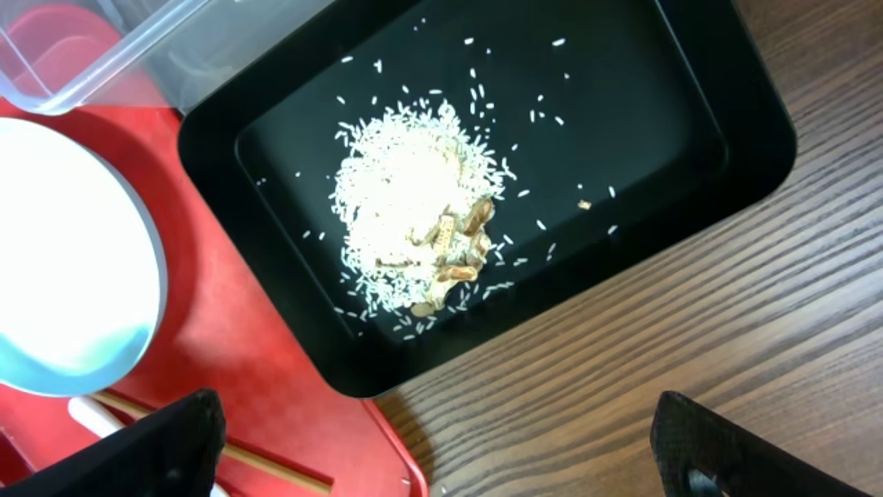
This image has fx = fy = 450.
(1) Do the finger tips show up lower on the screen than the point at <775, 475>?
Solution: no
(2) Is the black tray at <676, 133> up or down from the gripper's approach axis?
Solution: up
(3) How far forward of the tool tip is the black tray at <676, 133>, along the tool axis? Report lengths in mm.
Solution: about 177 millimeters
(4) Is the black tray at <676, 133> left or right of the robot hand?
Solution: right
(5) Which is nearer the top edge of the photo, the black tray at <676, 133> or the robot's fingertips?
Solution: the black tray at <676, 133>
